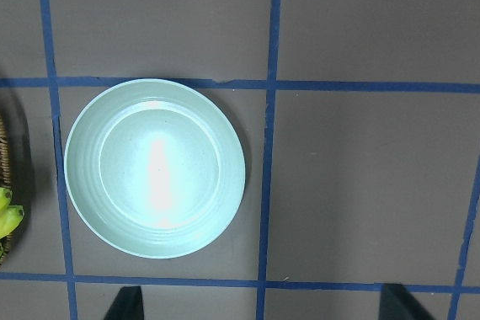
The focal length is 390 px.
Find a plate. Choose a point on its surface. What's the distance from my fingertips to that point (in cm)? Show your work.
Where the fingertips would meet: at (260, 293), depth: about 15.9 cm
Plate: at (155, 171), depth: about 44.6 cm
Forward = object depth - fingertip depth = 44.6 - 15.9 = 28.7 cm
Right of the fingertips: about -9.9 cm
Down from the fingertips: about -6.8 cm
Straight-line distance = sqrt(forward^2 + right^2 + down^2) = sqrt(28.7^2 + (-9.9)^2 + (-6.8)^2) = 31.1 cm
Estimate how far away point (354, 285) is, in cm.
48.5
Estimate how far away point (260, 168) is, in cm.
44.7
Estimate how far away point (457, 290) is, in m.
0.482
